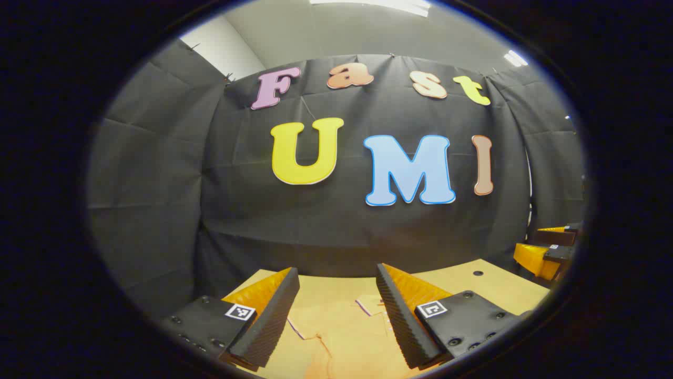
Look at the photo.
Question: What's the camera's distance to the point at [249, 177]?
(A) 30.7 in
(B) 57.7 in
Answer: A

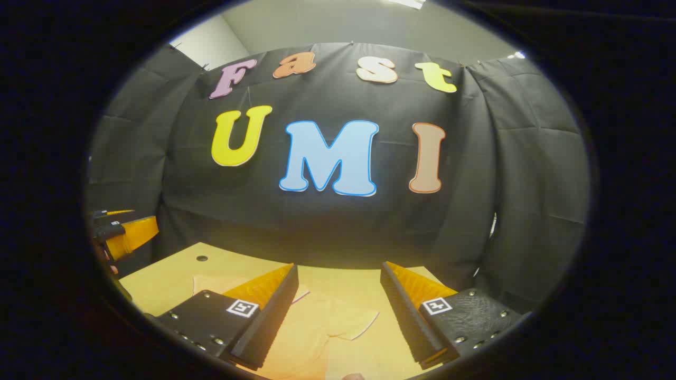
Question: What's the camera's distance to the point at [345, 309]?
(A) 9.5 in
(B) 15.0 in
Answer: B

